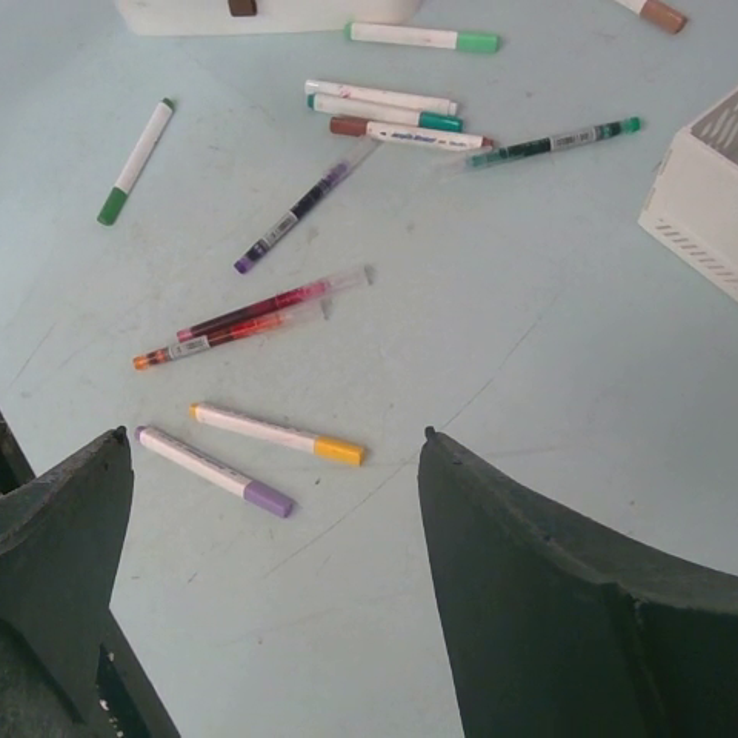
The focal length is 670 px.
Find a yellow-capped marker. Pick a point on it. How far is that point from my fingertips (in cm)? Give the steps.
Where the fingertips would meet: pixel (273, 444), depth ≈ 14.9 cm
Yellow-capped marker: pixel (232, 422), depth ≈ 44.5 cm
Forward = object depth − fingertip depth = 44.5 − 14.9 = 29.6 cm
Right of the fingertips ≈ -3.0 cm
Down from the fingertips ≈ 1.8 cm
Straight-line distance = √(forward² + right² + down²) = √(29.6² + (-3.0)² + 1.8²) = 29.8 cm
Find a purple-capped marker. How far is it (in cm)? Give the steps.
Location: (245, 488)
Edge pixels: (135, 431), (292, 511)
Apparent size = √((292 − 135)² + (511 − 431)²) = 176 px
Physical size ≈ 12.2 cm
Depth = focal length × physical size / apparent size = 670 × 12.2 / 176 = 46.4 cm
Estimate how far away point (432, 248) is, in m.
0.46
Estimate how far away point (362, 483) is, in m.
0.42
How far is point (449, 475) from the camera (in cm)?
12.1
